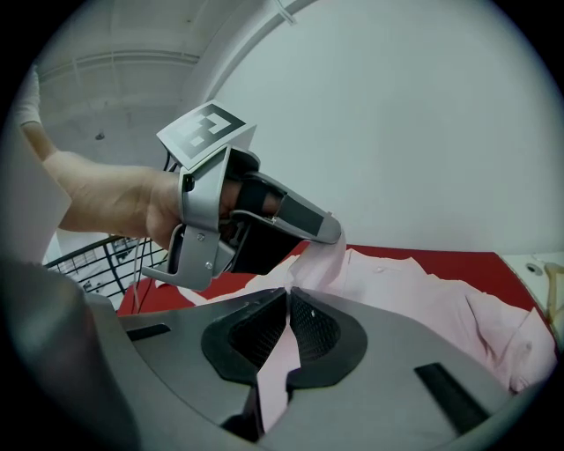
Of the spot at (375, 178) and the spot at (265, 306), the shallower in depth is the spot at (265, 306).
The spot at (400, 289) has a depth from the camera of 8.2 inches.
Measured from the camera, the spot at (369, 277) is 10.9 inches away.
The distance from the spot at (188, 244) to the spot at (265, 306) is 3.4 inches.
Taking depth into account, the spot at (270, 125) and the spot at (400, 289) are 31.7 inches apart.
In terms of distance to the camera, between the spot at (347, 211) and the spot at (270, 125) the larger belongs to the spot at (270, 125).
The camera is separated from the spot at (188, 244) by 3.9 inches.
